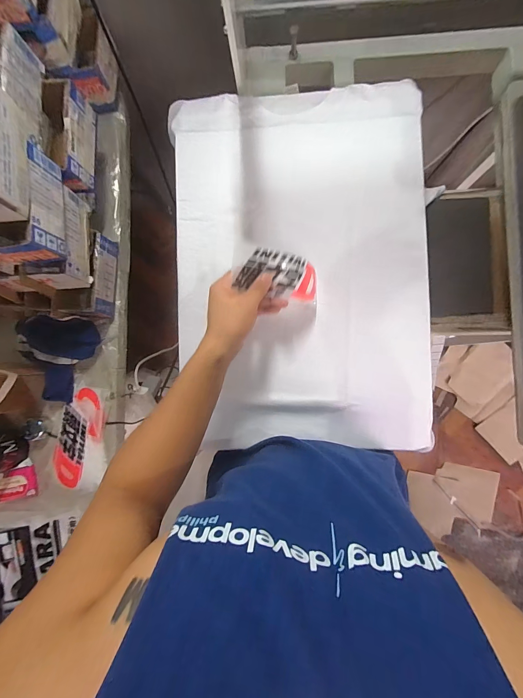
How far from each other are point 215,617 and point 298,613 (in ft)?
0.162

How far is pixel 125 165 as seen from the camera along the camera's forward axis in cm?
71.2

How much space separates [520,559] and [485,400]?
2.385 ft

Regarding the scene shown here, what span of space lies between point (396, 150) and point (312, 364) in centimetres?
37.9

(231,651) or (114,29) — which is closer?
(231,651)

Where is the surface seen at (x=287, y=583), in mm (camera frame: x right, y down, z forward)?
(17, 154, 205)

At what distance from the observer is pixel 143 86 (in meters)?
0.724

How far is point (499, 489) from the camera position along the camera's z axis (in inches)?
55.37

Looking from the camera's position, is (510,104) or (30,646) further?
(510,104)

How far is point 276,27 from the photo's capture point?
623mm

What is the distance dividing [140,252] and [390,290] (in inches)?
53.04

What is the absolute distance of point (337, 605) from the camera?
0.192m

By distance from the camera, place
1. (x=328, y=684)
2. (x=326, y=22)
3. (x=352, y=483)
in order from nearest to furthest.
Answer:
(x=328, y=684), (x=352, y=483), (x=326, y=22)

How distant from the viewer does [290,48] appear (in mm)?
655

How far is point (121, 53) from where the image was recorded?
66.0cm

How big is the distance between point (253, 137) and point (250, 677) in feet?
2.126

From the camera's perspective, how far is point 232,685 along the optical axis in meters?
0.156

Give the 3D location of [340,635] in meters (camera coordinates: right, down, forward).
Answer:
(0.045, 0.161, 0.176)

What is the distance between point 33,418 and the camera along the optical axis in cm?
68.6

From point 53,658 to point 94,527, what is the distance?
124 mm

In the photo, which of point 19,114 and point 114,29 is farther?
point 114,29

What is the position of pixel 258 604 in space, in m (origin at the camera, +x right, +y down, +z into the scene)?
(-0.002, 0.156, 0.190)

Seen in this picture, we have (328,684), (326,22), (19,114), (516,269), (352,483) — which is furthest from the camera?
(326,22)
